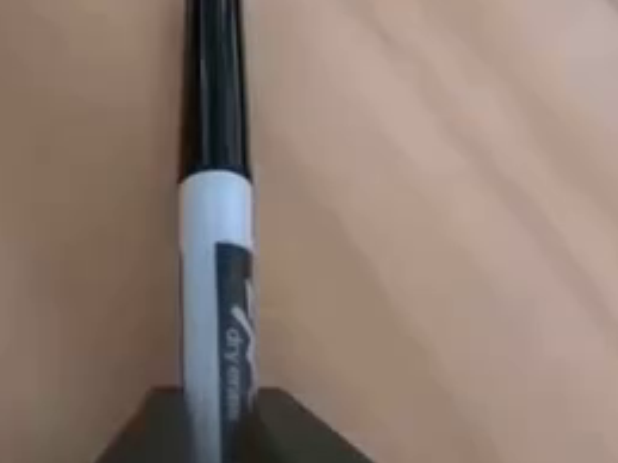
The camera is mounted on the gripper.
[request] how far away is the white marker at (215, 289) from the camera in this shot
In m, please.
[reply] Around 0.11 meters.
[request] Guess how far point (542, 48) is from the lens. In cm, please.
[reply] Around 18 centimeters.
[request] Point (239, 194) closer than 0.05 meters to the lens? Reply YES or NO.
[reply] NO.
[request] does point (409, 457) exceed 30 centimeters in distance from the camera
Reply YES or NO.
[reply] NO.
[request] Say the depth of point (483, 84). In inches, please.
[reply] Around 7 inches.
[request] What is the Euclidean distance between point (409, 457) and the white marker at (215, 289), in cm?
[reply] Around 5 centimeters.
